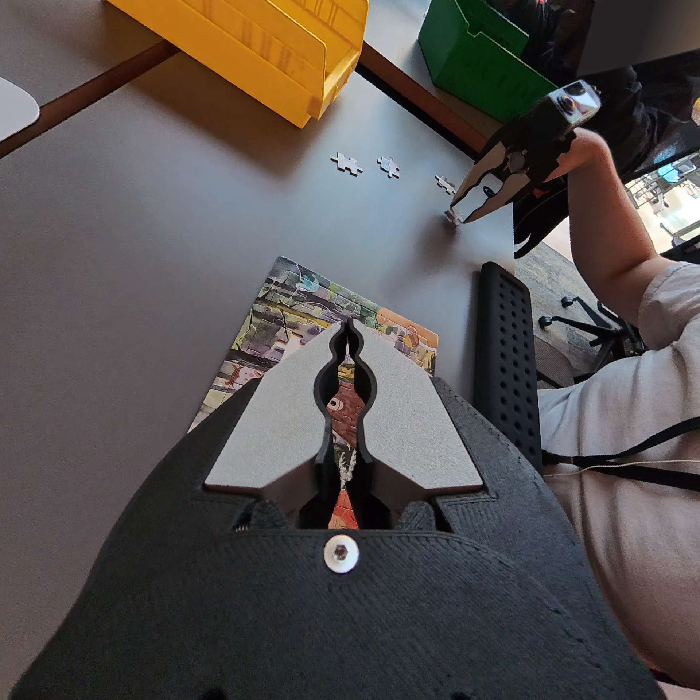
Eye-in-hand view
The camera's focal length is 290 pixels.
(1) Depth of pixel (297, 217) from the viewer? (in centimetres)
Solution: 35.1 cm.
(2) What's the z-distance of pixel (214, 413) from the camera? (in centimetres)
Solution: 8.4 cm.
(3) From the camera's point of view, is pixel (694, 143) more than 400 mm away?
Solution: Yes.
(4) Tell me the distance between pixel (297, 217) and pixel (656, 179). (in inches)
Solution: 193.1 in.
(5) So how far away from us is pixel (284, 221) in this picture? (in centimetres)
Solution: 34.0 cm.
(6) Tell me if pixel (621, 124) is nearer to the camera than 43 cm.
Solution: No.
